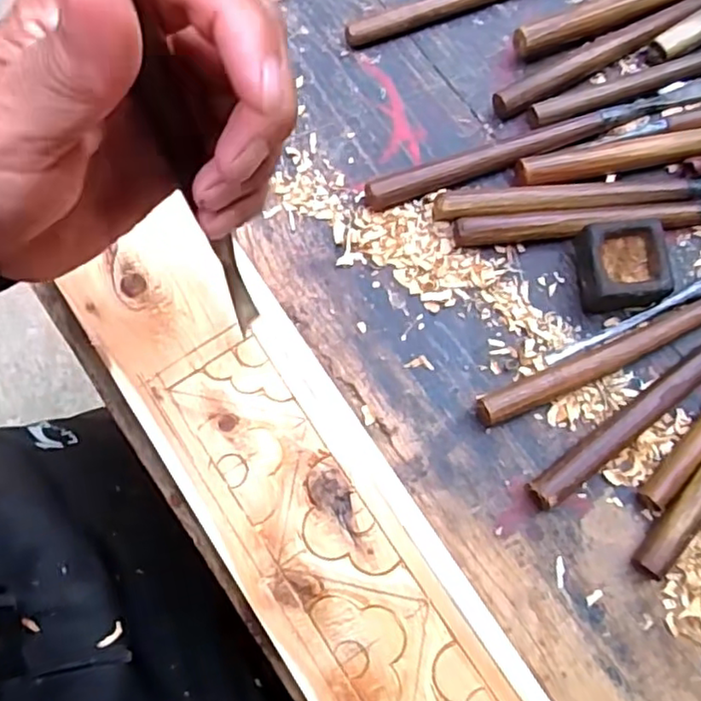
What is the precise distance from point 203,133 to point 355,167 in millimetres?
203

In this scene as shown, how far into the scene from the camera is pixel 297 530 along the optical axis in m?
0.335

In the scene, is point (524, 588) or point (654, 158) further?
point (654, 158)

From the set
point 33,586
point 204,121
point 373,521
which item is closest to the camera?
point 204,121

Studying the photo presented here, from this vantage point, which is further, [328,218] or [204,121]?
[328,218]

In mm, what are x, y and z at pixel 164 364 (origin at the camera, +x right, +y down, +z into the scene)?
(-103, 8, 358)

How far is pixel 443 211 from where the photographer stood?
15.58 inches

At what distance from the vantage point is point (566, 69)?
41.9 centimetres

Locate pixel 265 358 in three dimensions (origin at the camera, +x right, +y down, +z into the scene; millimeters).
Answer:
(-47, 4, 357)

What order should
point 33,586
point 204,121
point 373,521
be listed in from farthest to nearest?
point 33,586 > point 373,521 > point 204,121

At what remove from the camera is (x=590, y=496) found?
1.205 feet

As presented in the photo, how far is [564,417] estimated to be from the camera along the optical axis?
1.235 feet

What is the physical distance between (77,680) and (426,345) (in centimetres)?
29.2

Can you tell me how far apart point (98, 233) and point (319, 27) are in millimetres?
276

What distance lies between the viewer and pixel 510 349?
15.24 inches

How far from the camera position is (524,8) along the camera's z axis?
1.461 feet

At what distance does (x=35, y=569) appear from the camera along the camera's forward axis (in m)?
0.410

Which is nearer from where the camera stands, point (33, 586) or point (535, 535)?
point (535, 535)

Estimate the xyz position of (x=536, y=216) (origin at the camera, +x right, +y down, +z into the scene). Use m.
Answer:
(0.113, -0.081, 0.393)

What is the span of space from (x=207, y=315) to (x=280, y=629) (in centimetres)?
17.0

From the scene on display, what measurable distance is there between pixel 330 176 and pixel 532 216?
0.129m

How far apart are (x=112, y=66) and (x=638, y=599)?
0.355 m

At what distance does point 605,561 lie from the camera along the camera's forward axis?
35.7 cm
